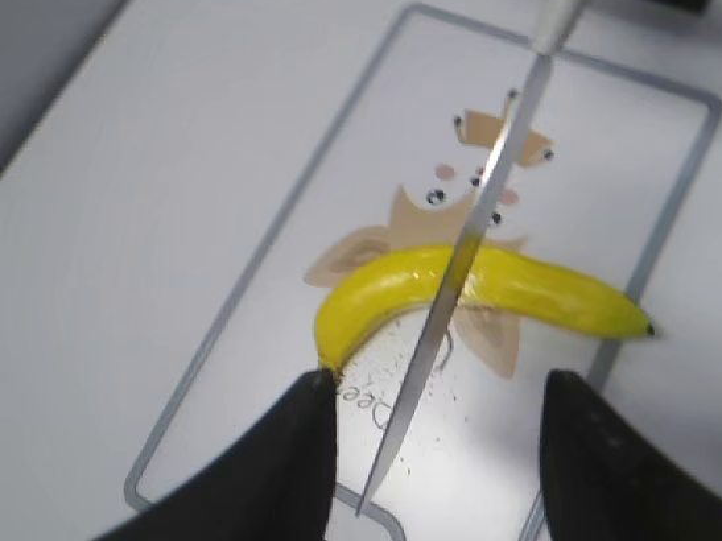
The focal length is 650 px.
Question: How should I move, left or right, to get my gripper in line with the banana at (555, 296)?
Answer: Right.

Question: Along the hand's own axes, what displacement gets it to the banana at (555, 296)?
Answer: Right: 6.7 cm, down: 7.7 cm, forward: 22.2 cm.

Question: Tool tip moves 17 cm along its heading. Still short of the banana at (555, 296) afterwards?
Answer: yes

